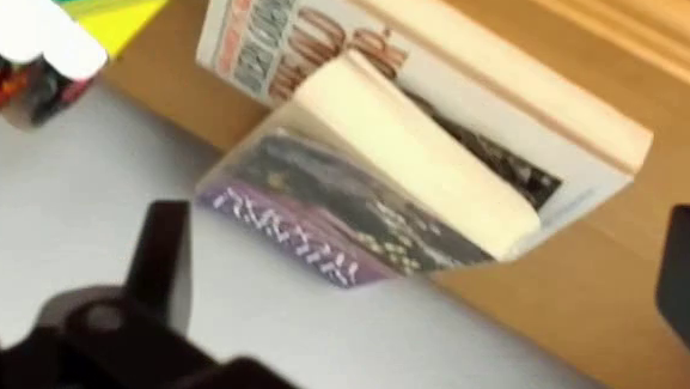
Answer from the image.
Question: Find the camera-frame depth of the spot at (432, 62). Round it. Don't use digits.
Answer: Thirteen inches

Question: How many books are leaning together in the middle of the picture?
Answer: There are two books there.

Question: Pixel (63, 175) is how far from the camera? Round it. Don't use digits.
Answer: Twenty inches

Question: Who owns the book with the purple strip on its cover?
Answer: The photo can't tell me who owns it.

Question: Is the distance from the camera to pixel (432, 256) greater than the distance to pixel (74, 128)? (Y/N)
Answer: N

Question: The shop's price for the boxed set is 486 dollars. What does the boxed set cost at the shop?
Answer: 486 dollars.

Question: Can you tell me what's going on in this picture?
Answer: A tilted, blurry close-up shows two paperback books together near a wooden surface, with black gripper parts at the edges and some colourful items in the top left corner.

